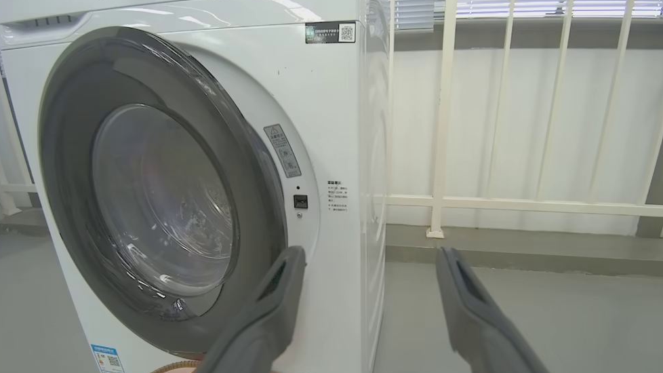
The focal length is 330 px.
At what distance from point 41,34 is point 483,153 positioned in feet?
4.062

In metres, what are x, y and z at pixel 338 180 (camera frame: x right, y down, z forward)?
(0.010, -0.010, 0.472)

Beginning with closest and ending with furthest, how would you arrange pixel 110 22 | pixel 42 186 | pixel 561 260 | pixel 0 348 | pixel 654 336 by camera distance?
pixel 110 22 < pixel 42 186 < pixel 654 336 < pixel 0 348 < pixel 561 260

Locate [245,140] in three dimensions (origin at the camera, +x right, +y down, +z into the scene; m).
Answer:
(-0.106, -0.057, 0.423)

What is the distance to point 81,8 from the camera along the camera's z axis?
0.515m

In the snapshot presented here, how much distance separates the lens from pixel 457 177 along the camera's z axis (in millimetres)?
1271

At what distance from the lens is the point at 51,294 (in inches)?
46.00

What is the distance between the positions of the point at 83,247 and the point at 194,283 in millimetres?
191

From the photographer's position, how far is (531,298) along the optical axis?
0.984m

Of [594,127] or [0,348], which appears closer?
[0,348]

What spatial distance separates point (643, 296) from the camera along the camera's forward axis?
92.3 centimetres

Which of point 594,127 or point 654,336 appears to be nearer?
point 654,336

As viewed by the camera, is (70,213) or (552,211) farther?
(552,211)

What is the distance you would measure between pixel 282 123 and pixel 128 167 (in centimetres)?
30.3

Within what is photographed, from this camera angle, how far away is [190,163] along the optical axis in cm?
54.5

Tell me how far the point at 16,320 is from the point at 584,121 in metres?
1.992

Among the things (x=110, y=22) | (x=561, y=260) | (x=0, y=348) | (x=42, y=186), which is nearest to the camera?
(x=110, y=22)

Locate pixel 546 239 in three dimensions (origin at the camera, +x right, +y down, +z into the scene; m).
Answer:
(0.851, 0.210, 1.245)

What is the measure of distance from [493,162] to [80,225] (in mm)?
1203

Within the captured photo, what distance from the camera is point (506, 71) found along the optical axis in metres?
1.116

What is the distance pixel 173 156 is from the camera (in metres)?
0.554

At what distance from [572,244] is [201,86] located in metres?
1.402

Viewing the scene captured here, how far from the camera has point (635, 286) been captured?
3.198 ft
